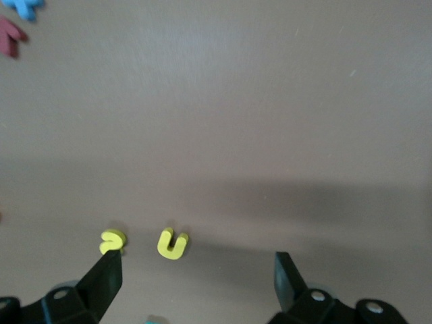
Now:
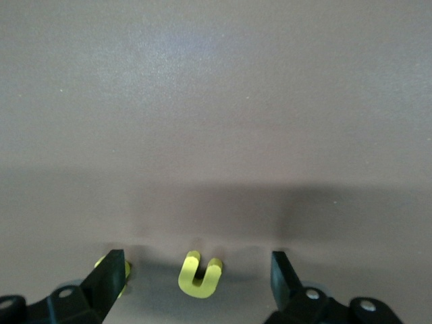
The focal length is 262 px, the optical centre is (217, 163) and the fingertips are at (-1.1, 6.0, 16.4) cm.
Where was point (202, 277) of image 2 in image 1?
[174, 245]
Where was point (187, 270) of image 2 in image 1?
[164, 240]
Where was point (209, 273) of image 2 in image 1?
[178, 242]
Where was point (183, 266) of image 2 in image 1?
[161, 238]
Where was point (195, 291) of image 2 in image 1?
[169, 255]
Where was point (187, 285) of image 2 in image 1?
[163, 250]
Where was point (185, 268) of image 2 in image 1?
[163, 239]
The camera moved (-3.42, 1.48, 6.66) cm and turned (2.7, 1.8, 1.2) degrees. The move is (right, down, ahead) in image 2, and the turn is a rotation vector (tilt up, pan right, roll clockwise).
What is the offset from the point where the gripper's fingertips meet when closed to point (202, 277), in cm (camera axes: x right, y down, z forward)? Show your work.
Match in image 1: (174, 245)
Lens distortion: small
Corrected for the turn = (174, 245) rotated by (-2.7, -1.8, -1.2) degrees = (167, 260)
Disparity in x = 167 − 202 = -35 px
Pixels from centre = 167 − 217 = -50 px
Depth = (focal length × move right − pixels from centre × move ahead) ÷ disparity = (262 × (-3.42) − (-50) × 6.66) ÷ (-35) = (-896.04 − (-333)) ÷ (-35) = -563.04 ÷ (-35) = 16.1 cm
Right of the camera = (x − centre x) × depth ÷ focal length = (202 − 217) × 16.1 ÷ 262 = -0.9 cm
Down from the camera = (y − centre y) × depth ÷ focal length = (277 − 163) × 16.1 ÷ 262 = 7.0 cm
Offset = (right, down, depth) − fingertips = (-0.9, 7.0, 16.1) − (-1.1, 6.0, 16.4) = (0.2, 1.0, -0.3) cm
If I closed now, would that point be between the fingertips? maybe
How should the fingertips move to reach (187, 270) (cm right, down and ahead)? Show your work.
Match in image 1: (164, 240)
Lens distortion: small
Corrected for the turn = (164, 240) rotated by (-2.7, -1.8, -1.2) degrees = (156, 255)
Disparity in x = 156 − 187 = -31 px
Pixels from centre = 156 − 217 = -61 px
Depth = (focal length × move right − pixels from centre × move ahead) ÷ disparity = (262 × (-3.42) − (-61) × 6.66) ÷ (-31) = (-896.04 − (-406.26)) ÷ (-31) = -489.78 ÷ (-31) = 15.8 cm
Right of the camera = (x − centre x) × depth ÷ focal length = (187 − 217) × 15.8 ÷ 262 = -1.8 cm
Down from the camera = (y − centre y) × depth ÷ focal length = (270 − 163) × 15.8 ÷ 262 = 6.5 cm
Offset = (right, down, depth) − fingertips = (-1.8, 6.5, 15.8) − (-1.1, 6.0, 16.4) = (-0.7, 0.5, -0.6) cm
If I closed now, would that point be between the fingertips? yes
